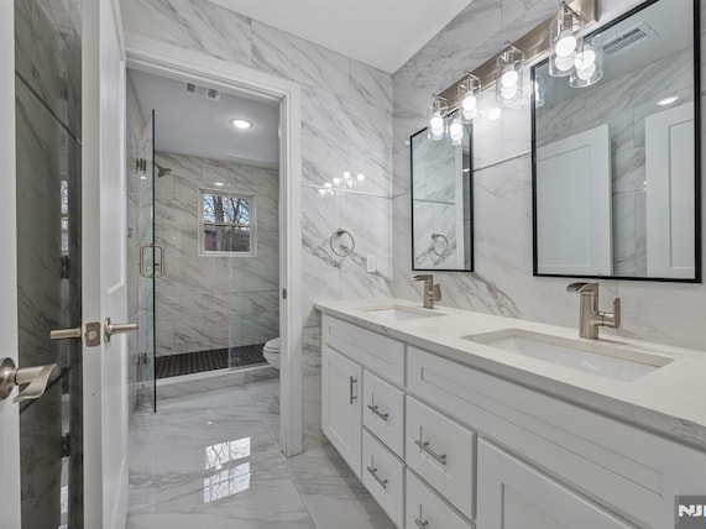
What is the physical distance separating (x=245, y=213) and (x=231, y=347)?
59.1 inches

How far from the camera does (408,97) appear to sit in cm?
205

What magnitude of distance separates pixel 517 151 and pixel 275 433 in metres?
2.13

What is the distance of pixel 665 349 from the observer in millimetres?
921

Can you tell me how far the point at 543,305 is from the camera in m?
1.29

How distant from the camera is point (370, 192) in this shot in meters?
2.10

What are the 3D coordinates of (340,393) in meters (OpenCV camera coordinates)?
(-0.06, 0.66, 1.62)

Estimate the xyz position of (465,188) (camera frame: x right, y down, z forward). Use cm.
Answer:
(59, -40, 165)

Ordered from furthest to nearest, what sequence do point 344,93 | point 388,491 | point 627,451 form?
1. point 344,93
2. point 388,491
3. point 627,451

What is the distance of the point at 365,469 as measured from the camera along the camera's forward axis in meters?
1.39

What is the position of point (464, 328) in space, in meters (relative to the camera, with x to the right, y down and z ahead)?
(0.43, 0.24, 1.20)

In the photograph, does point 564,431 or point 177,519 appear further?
point 177,519

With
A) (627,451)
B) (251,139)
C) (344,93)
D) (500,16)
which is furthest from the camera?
(251,139)

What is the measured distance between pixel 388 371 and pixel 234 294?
2.64m

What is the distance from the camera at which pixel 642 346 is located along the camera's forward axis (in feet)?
3.10

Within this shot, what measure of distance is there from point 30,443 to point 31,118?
0.88 m

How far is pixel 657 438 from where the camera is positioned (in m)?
0.54

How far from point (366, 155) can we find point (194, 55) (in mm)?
1058

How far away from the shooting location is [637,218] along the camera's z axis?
1.02 metres

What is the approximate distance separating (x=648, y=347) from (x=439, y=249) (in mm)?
1014

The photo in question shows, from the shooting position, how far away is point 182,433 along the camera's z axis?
2.07 metres

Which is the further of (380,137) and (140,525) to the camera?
(380,137)

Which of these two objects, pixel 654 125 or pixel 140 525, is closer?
pixel 654 125
